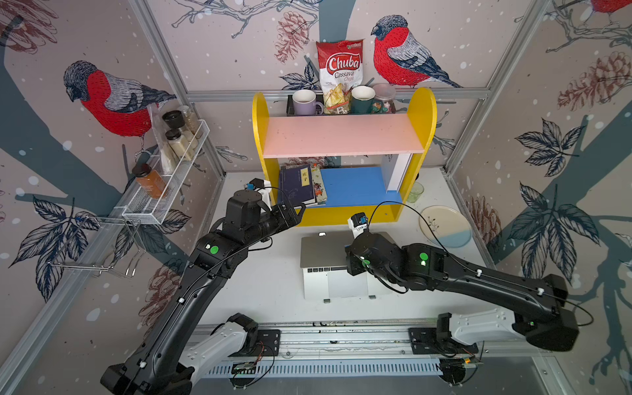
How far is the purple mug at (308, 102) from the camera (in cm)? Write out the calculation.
Actual size ≈ 10.1 cm
Endpoints: (293, 102), (322, 102)
Size in pixels = 322 - 293 = 29 px
Focal length ≈ 240 px
Depth = focal length × actual size / size in pixels = 240 × 10.1 / 29 = 83.6 cm
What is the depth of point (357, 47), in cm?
81.9
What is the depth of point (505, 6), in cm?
75.2
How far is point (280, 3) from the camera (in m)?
0.755
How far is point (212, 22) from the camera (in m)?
0.781
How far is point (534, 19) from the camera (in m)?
0.747
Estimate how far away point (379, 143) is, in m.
0.749
